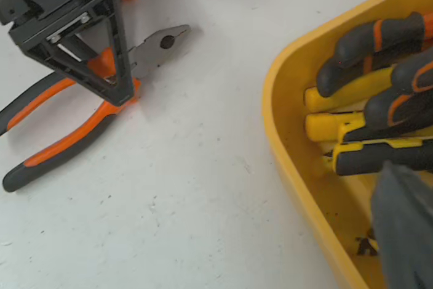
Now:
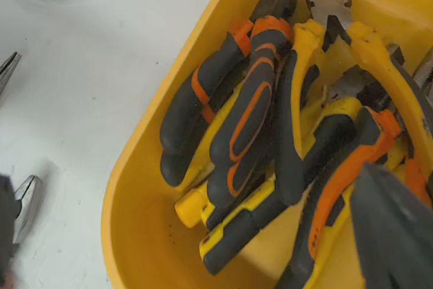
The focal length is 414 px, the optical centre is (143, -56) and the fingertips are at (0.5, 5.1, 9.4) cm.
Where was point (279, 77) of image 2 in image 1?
out of view
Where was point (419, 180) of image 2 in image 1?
out of view
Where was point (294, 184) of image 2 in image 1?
out of view
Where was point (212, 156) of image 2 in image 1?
[393, 77]
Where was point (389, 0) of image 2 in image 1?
out of view
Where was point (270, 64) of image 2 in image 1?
out of view
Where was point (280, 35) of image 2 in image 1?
out of view
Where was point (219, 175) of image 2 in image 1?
[386, 97]
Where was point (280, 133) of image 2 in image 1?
out of view
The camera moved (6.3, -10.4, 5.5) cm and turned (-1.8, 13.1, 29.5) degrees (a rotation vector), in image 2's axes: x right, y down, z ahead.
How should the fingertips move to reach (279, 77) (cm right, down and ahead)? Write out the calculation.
Same point in image 1: out of view, so can't triangulate
Depth ≈ 24.0 cm
Right of the camera ≈ 7.8 cm
Down from the camera ≈ 7.2 cm
From the fingertips = (right, down, depth) - fingertips = (7.8, 7.2, 24.0) - (0.5, 5.1, 9.4) = (7.3, 2.1, 14.6) cm
Between the fingers? no
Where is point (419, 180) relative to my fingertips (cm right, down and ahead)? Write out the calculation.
Same point in image 1: out of view, so can't triangulate
Depth ≈ 20.6 cm
Right of the camera ≈ 13.7 cm
Down from the camera ≈ 10.9 cm
From the fingertips = (right, down, depth) - fingertips = (13.7, 10.9, 20.6) - (0.5, 5.1, 9.4) = (13.2, 5.8, 11.2) cm
Between the fingers? no
